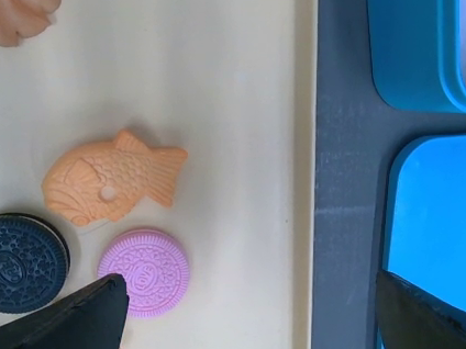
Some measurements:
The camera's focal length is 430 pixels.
Q1. is the robot hand on the right or left of the pink cookie @ column 148, row 257 in this shot?
A: right
B: left
A1. A

Q2. Which way across the photo must the round black cookie @ column 12, row 257 be dragged so that it reaches the fish-shaped orange cookie @ column 98, row 182? Choose right or left.
A: right
B: left
A2. A

